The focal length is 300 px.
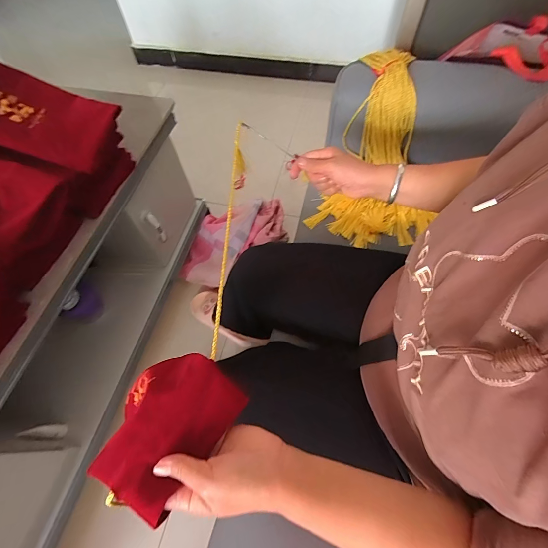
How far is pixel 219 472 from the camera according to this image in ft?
0.831

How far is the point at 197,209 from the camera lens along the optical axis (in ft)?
3.286

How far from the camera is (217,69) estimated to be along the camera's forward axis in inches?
61.42

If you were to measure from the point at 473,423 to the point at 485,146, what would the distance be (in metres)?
0.673

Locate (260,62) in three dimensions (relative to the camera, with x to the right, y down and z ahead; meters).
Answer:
(-0.068, -1.089, 1.522)

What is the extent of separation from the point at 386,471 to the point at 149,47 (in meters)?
2.054

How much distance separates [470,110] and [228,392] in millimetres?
754

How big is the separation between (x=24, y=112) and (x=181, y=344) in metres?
0.679

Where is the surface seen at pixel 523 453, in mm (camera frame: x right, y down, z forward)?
(142, 102, 168)

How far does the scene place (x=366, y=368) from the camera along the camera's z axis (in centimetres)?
39.6

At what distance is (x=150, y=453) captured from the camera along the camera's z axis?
0.280m

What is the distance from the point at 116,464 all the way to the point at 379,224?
23.37 inches

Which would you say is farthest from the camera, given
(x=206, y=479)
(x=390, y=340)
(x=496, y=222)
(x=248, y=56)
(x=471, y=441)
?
(x=248, y=56)

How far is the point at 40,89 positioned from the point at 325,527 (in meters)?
0.732

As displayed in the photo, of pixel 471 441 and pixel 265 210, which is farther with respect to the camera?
pixel 265 210

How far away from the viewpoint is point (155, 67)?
5.406ft

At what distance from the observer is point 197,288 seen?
1.016m

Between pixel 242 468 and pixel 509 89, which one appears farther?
pixel 509 89

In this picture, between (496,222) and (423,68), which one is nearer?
(496,222)

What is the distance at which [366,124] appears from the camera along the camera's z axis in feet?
2.122

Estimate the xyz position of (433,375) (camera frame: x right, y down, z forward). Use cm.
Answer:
(12.5, 7.9, 23.1)

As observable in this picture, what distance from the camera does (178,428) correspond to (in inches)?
11.27

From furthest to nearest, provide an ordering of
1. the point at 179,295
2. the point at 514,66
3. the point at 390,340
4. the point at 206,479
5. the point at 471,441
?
the point at 179,295 → the point at 514,66 → the point at 390,340 → the point at 206,479 → the point at 471,441
